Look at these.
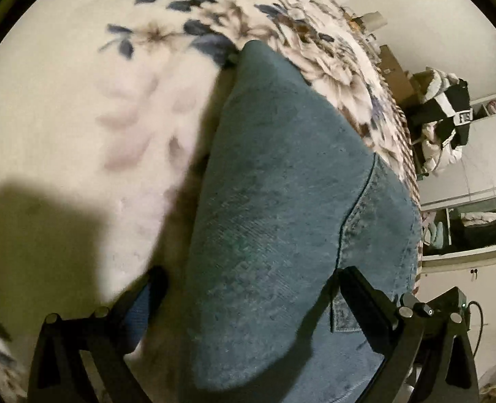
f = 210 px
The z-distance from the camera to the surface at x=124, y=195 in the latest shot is 0.082 meters.
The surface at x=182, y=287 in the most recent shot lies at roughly 0.090 meters from the camera.
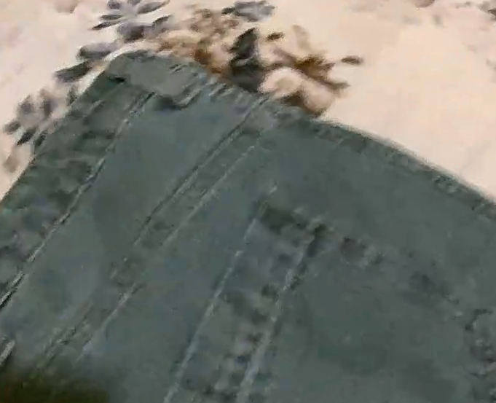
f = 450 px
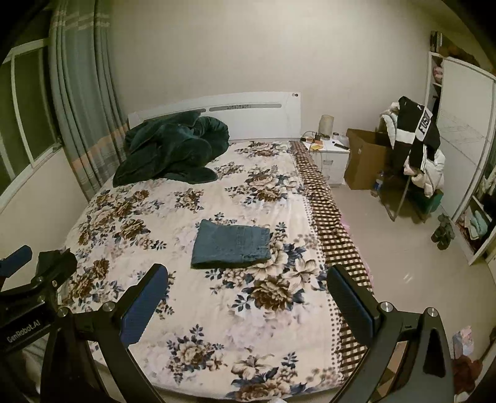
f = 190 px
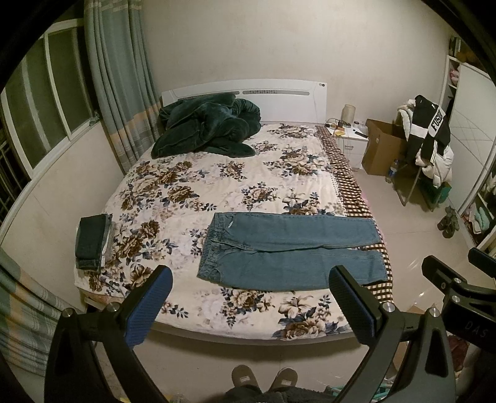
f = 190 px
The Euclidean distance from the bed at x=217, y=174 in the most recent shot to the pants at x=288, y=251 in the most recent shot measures 0.696 meters.
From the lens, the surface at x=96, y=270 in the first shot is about 0.069 meters away.
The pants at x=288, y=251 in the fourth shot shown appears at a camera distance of 0.815 meters.
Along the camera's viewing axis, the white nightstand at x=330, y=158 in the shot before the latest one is 1.675 meters out.
